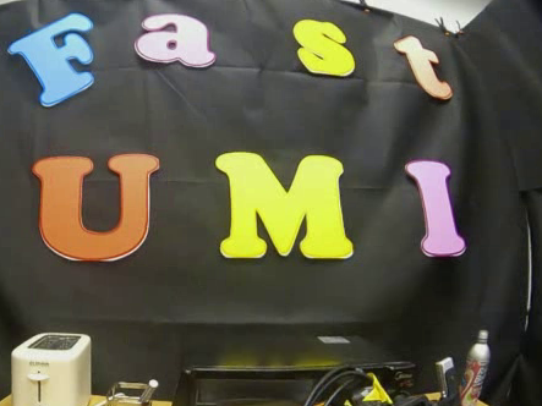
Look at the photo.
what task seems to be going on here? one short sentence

No task is clearly under way; the view just shows a backdrop with letters and some items below it.

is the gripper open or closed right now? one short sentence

Can't tell, the gripper's jaws aren't clearly visible in this view.

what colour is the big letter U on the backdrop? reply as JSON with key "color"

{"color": "orange"}

Find the depth of the toaster at (49,380). Round it. Reply in plain English.

The camera is separated from the toaster at (49,380) by 0.46 m.

